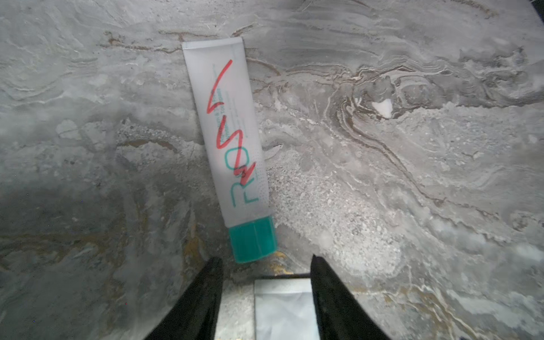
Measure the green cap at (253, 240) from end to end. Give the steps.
True size ≈ 2.9 cm
Endpoints: (232, 246), (275, 234)
Size in pixels = √((275 − 232)² + (246 − 234)²) = 45 px
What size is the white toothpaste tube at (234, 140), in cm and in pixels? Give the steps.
True size ≈ 16.5 cm
Endpoints: (211, 40), (262, 257)
Size in pixels = √((262 − 211)² + (257 − 40)²) = 223 px
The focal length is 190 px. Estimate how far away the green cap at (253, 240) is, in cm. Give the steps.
Depth = focal length × true size ÷ size in pixels = 190 × 2.9 ÷ 45 = 12.2 cm
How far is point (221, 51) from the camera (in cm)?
16.0
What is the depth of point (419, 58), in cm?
19.6
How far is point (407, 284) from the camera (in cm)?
14.5
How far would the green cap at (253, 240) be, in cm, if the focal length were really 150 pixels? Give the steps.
Depth = focal length × true size ÷ size in pixels = 150 × 2.9 ÷ 45 = 9.7 cm
